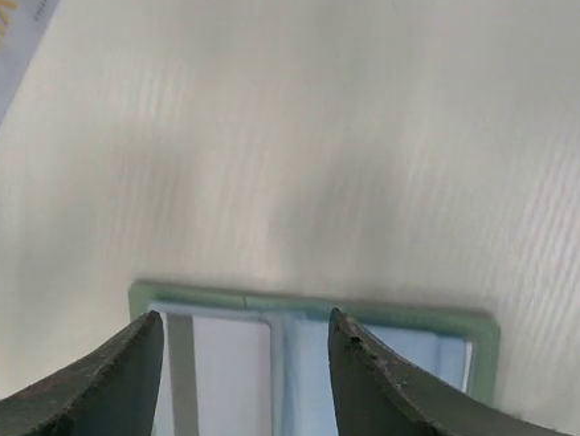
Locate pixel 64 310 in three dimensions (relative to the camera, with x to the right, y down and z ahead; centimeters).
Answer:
(-11.3, 4.6, 24.9)

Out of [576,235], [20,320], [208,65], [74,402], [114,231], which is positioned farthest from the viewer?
[20,320]

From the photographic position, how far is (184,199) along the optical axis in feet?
0.73

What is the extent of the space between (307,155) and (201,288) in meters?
0.07

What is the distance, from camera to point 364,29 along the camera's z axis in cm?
19.6

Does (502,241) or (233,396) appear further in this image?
(233,396)

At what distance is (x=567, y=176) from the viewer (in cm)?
18.7

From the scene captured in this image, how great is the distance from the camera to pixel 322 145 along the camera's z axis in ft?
0.68

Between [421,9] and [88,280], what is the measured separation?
18.4 centimetres

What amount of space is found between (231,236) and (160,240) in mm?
34

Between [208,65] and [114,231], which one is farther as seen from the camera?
[114,231]

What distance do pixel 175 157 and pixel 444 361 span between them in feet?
0.45

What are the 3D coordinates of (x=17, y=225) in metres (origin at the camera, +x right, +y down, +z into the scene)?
(-0.134, 0.004, 0.248)

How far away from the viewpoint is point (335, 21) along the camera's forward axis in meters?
0.20

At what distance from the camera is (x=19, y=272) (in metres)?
0.25

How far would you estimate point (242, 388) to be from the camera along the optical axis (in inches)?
8.67

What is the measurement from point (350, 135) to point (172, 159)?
7.6 cm

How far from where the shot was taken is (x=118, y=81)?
0.22m

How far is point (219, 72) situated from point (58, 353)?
162 millimetres

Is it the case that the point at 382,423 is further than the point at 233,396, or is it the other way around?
the point at 233,396

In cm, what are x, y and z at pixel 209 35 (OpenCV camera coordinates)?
(-3.2, -7.3, 21.0)

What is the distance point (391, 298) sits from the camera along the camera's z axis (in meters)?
0.21

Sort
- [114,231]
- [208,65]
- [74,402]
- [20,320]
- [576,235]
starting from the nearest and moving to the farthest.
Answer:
[74,402] < [576,235] < [208,65] < [114,231] < [20,320]
